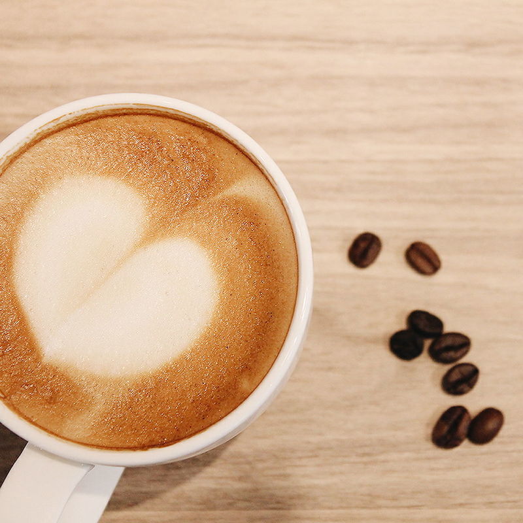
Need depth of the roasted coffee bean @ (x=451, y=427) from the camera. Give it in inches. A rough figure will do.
roughly 8 inches
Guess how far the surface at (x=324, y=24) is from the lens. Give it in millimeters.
roughly 226 millimeters
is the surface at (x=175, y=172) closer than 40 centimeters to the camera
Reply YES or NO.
YES
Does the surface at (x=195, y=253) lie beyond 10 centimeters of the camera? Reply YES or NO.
YES
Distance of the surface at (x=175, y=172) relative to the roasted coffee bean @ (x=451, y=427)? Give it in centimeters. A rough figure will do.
roughly 9 centimeters
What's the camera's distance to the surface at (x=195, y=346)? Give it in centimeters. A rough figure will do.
roughly 18 centimeters
